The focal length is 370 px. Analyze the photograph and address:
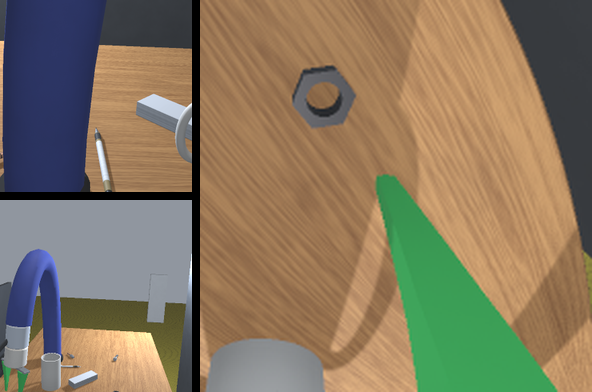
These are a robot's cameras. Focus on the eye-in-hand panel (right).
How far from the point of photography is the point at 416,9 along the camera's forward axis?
12.1 cm

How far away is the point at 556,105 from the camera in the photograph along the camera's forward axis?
0.564 m

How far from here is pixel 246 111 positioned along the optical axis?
0.123 m

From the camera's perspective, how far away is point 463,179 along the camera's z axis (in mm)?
164

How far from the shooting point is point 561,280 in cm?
22.9

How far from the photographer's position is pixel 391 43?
0.412ft

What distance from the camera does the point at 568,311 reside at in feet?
0.832

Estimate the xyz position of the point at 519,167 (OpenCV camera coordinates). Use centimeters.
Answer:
(5.9, -1.2, 17.0)

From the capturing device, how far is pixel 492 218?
0.593 ft

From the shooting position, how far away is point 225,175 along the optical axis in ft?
0.439
